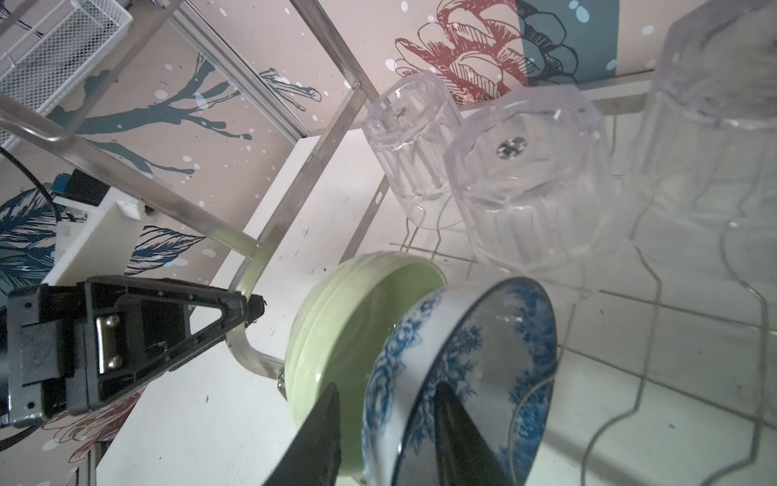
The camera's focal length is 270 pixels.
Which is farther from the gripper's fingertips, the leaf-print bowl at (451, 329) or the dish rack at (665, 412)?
The dish rack

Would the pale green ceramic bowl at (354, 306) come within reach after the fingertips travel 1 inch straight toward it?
No

